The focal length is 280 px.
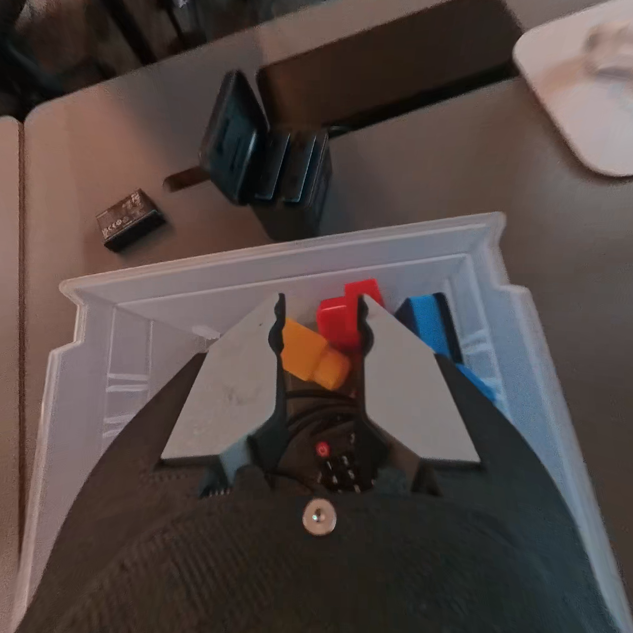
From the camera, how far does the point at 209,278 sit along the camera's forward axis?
150 mm

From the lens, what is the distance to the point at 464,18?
278 millimetres

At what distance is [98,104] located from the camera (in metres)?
0.322

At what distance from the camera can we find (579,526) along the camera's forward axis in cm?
9.0

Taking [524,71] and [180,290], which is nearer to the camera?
[180,290]

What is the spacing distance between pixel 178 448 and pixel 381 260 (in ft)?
0.394

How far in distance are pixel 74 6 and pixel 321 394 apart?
2.636 m

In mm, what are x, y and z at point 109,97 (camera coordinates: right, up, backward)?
(-230, 244, -322)

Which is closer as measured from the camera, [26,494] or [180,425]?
[180,425]

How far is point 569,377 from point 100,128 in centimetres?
49.3

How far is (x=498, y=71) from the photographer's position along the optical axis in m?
0.259

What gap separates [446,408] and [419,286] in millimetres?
109

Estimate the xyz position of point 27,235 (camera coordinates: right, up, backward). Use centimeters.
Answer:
(-29.0, 8.1, -29.0)

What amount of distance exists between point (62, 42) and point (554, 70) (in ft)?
7.793

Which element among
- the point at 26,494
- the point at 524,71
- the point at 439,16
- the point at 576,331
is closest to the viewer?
the point at 576,331

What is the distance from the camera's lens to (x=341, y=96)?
0.910 feet

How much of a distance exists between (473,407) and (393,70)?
0.334 m

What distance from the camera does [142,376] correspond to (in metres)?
0.176

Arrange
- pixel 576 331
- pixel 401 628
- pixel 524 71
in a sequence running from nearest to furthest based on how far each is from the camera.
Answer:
pixel 401 628
pixel 576 331
pixel 524 71

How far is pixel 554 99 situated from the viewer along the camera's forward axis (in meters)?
0.238

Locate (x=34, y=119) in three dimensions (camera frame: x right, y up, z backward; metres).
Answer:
(-0.321, 0.224, -0.331)

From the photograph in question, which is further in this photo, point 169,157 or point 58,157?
point 58,157

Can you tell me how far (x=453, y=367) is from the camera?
0.284 feet
